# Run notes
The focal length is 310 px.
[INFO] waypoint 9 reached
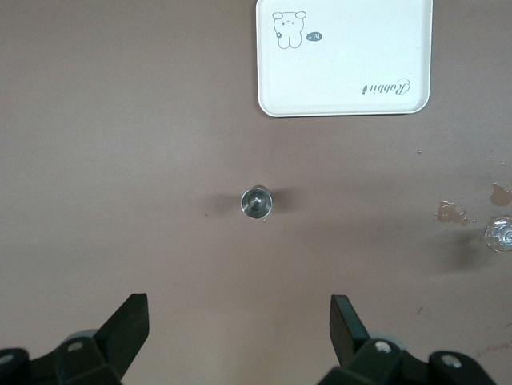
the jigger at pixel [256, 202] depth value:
21.9 inches
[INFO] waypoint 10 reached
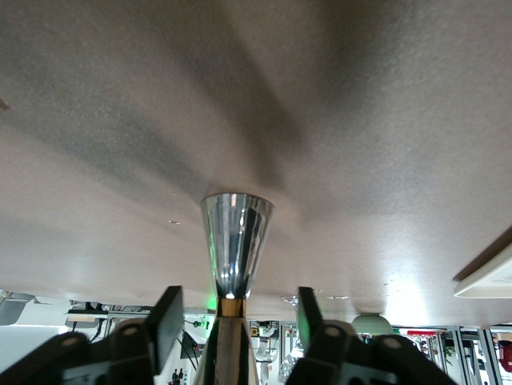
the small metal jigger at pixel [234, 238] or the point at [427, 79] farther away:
The small metal jigger at pixel [234, 238]
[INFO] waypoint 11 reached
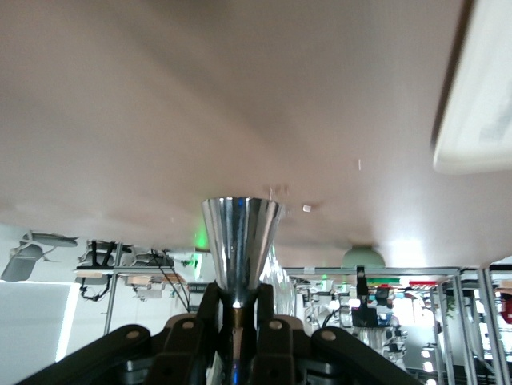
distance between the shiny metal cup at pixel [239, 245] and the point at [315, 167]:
9.2 inches
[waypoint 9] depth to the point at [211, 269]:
24.0 inches
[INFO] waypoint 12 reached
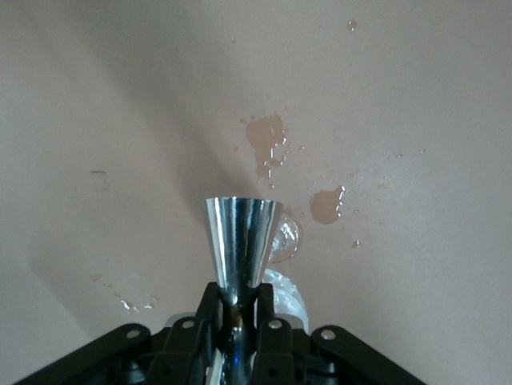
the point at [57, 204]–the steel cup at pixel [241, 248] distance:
13.6 inches
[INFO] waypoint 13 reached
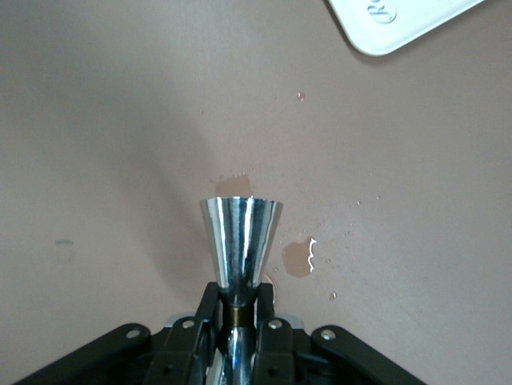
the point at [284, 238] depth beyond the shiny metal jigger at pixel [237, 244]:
8.4 inches
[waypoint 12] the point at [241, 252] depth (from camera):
5.3 inches
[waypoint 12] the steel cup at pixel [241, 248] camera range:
5.3 inches
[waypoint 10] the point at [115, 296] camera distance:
29.6 inches
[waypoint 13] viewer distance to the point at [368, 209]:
13.5 inches
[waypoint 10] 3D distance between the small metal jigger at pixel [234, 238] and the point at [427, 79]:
4.1 inches
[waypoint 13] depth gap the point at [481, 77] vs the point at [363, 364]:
9.4 inches
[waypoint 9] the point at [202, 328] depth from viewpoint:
24.6 inches
